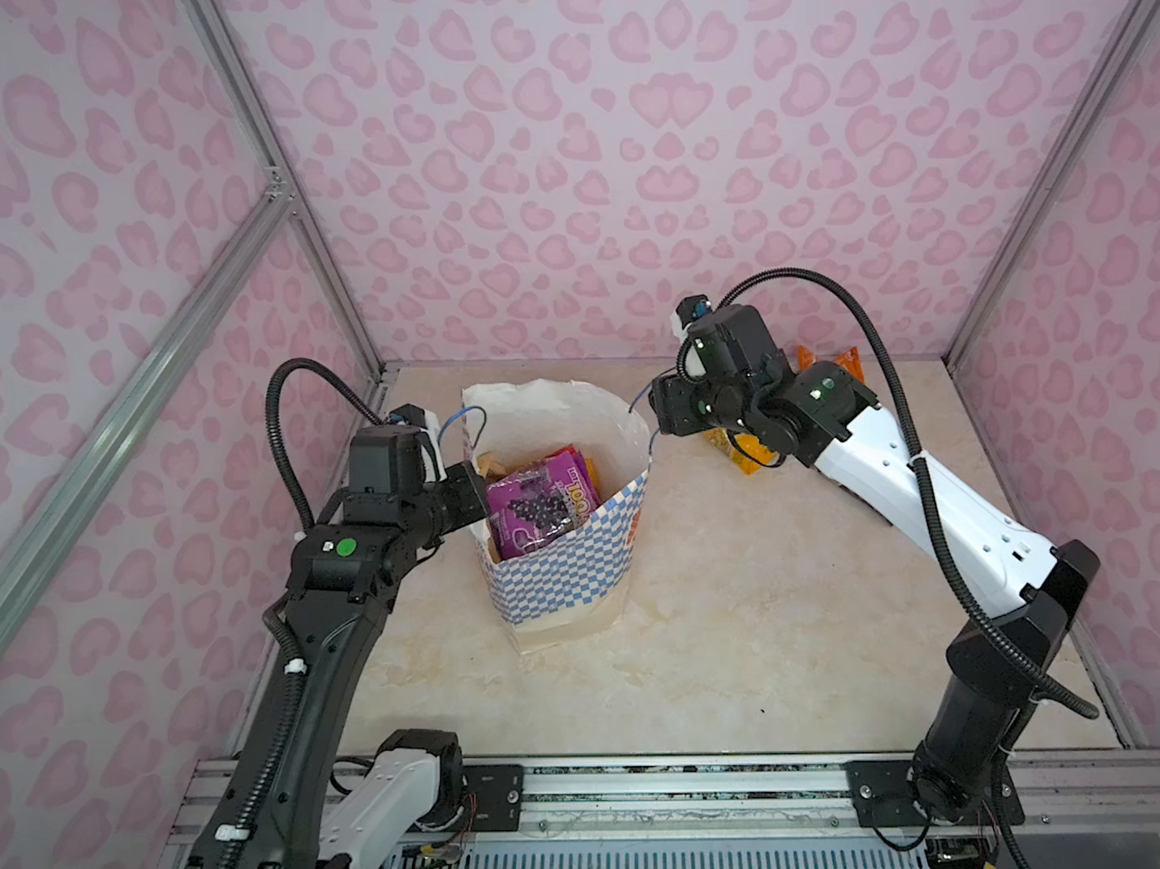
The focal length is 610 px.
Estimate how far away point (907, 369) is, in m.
1.225
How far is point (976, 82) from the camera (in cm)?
86.6
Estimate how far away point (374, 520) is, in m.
0.537
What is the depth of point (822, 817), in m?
0.735
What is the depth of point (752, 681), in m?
0.843
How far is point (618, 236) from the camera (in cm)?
105.3
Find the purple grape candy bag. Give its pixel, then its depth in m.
(526, 509), 0.796 m
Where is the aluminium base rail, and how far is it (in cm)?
(576, 802), 76.0 cm
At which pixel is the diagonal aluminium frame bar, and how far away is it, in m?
(23, 550), 0.535 m
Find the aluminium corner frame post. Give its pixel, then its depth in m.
(212, 14), 0.757 m
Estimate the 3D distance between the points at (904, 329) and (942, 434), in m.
0.225
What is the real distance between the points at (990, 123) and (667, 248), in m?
0.522
